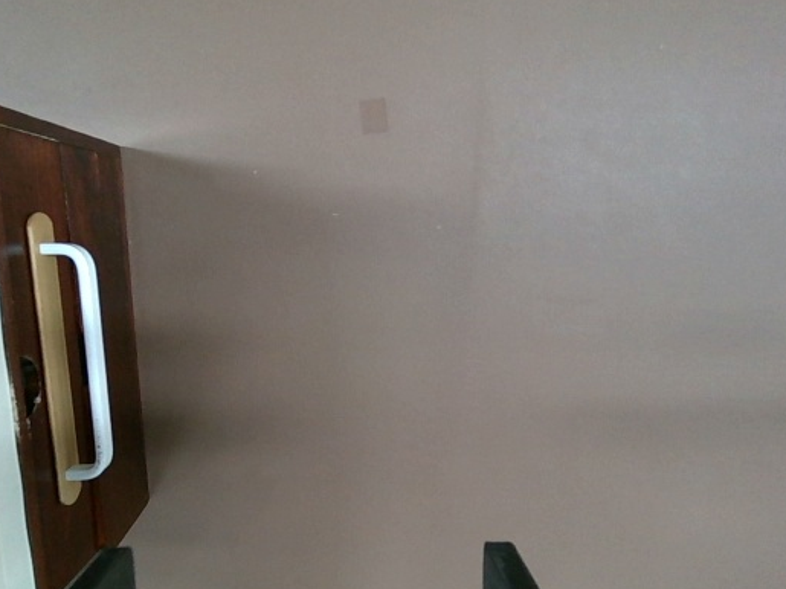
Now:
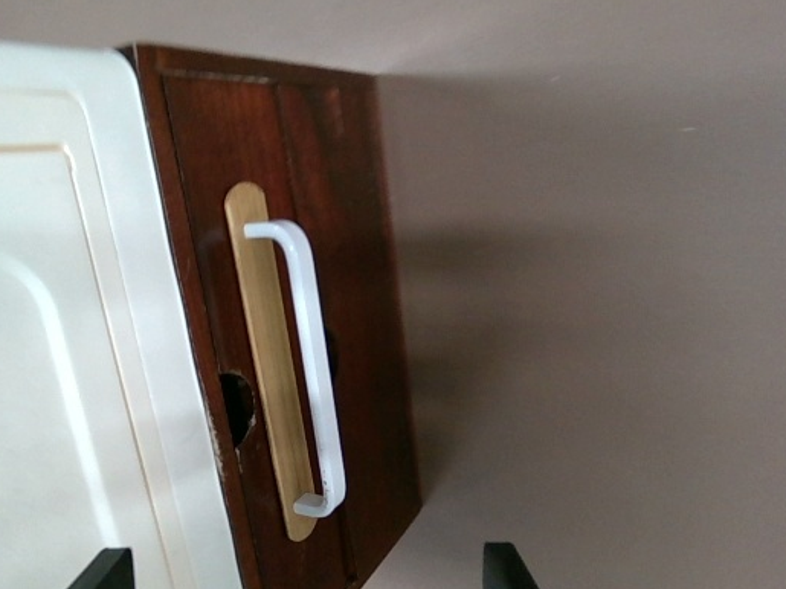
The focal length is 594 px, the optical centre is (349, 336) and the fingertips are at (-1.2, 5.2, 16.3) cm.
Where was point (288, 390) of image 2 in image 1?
[64, 379]
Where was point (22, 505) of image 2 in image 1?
out of view
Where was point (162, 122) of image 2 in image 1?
out of view
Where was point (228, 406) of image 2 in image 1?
[23, 383]
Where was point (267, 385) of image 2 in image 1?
[50, 372]
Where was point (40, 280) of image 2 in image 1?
out of view
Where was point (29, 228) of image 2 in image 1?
out of view
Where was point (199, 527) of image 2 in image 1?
[1, 480]
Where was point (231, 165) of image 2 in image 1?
[31, 198]
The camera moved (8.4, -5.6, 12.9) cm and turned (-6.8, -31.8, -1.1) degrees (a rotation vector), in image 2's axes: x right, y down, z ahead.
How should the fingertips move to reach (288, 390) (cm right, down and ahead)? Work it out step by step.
In image 1: (64, 379)
Lens distortion: small
Corrected for the turn = (64, 379) rotated by (6.8, 31.8, 1.1) degrees = (414, 304)
Shift in x = 414 − 288 = 126 px
Pixels from centre = 414 − 349 = 65 px
Depth = (focal length × move right − pixels from centre × move ahead) ÷ shift = (594 × 8.4 − 65 × 12.9) ÷ 126 = (4989.6 − 838.5) ÷ 126 = 4151.1 ÷ 126 = 32.9 cm
Right of the camera = (x − centre x) × depth ÷ focal length = (288 − 349) × 32.9 ÷ 594 = -3.4 cm
Down from the camera = (y − centre y) × depth ÷ focal length = (390 − 336) × 32.9 ÷ 594 = 3.0 cm
From the fingertips = (right, down, depth) − fingertips = (-3.4, 3.0, 32.9) − (-1.2, 5.2, 16.3) = (-2.2, -2.2, 16.6) cm
Between the fingers? no
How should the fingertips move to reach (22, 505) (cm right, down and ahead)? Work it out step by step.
In image 1: out of view, so can't triangulate
Estimated depth ≈ 21.7 cm
Right of the camera ≈ -12.1 cm
Down from the camera ≈ 6.3 cm
From the fingertips = (right, down, depth) − fingertips = (-12.1, 6.3, 21.7) − (-1.2, 5.2, 16.3) = (-10.9, 1.1, 5.4) cm
Between the fingers? no
